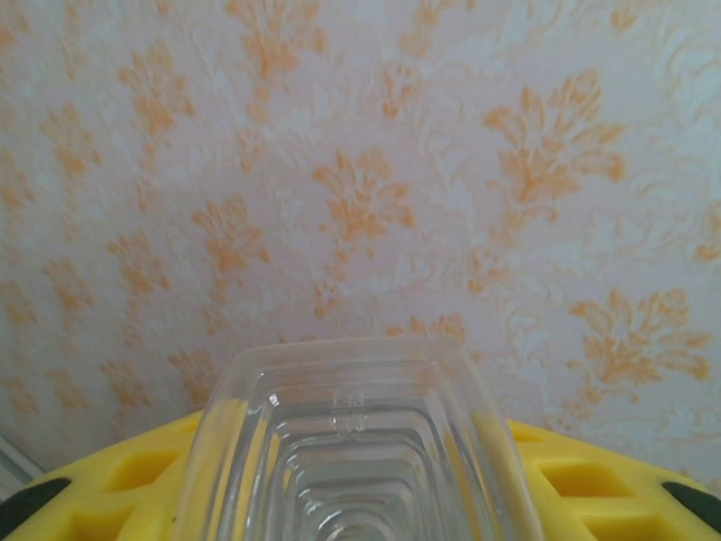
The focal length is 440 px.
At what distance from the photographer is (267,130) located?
0.23 meters

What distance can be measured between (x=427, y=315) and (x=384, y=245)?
0.04 meters

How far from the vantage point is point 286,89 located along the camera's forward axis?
21.9 centimetres

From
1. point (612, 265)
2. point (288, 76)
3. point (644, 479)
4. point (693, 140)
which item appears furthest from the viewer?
point (288, 76)

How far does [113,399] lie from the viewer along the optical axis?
1.262 ft

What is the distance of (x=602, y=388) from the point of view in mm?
203

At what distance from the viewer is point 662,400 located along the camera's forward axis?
0.636 ft

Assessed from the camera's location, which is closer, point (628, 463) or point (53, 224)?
point (628, 463)

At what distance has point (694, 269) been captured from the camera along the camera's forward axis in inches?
6.77

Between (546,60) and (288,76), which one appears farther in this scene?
(288,76)

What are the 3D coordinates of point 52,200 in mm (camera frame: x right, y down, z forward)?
(-236, -50, 329)

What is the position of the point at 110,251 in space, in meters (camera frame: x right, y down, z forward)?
(-0.186, -0.011, 0.320)

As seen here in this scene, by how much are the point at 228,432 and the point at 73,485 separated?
0.02 metres

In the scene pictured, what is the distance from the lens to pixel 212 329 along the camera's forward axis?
0.987 ft

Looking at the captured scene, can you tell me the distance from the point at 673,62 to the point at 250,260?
0.22m

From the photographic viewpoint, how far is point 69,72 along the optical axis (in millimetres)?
279

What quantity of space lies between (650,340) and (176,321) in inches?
11.32

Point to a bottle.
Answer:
(355, 451)
